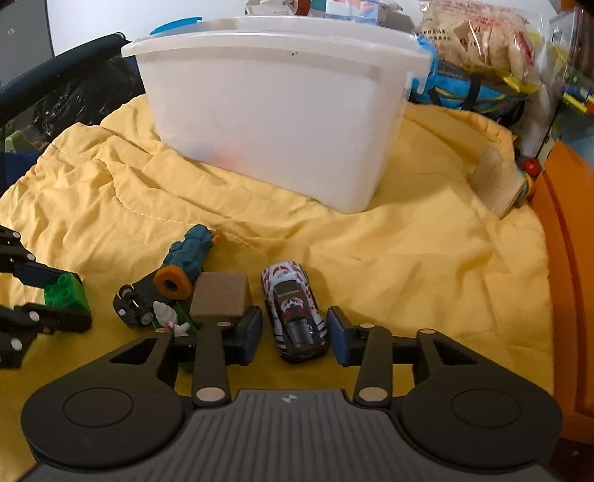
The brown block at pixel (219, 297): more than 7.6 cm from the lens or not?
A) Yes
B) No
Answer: A
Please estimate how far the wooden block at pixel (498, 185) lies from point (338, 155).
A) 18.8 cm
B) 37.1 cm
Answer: A
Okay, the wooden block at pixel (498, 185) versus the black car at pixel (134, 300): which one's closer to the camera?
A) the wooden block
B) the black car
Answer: B
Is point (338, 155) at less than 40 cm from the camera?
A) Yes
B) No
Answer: A
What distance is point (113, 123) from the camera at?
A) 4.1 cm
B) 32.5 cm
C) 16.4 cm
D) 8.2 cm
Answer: B
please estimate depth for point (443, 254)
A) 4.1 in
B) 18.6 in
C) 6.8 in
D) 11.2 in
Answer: C
